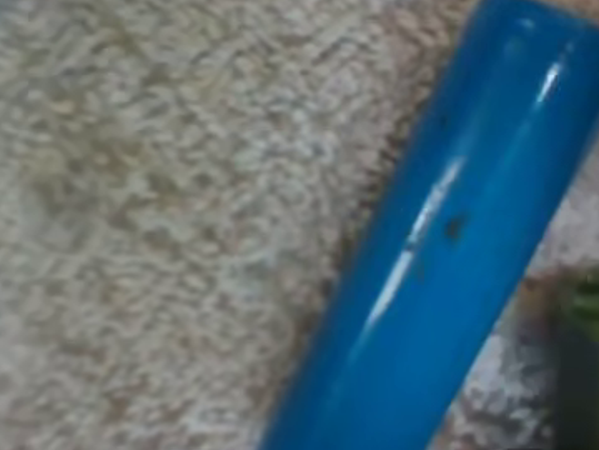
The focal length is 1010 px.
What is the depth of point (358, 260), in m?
0.118
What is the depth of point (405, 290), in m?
0.113
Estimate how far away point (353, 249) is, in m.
0.126
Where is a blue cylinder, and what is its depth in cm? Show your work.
Location: (528, 90)
Edges: (366, 233), (502, 307)
Size in the image = sqrt((502 - 366)^2 + (307 - 233)^2) = 155 px
True size: about 1.7 cm
Depth = focal length * true size / size in the image = 1010 * 1.7 / 155 = 11.1 cm
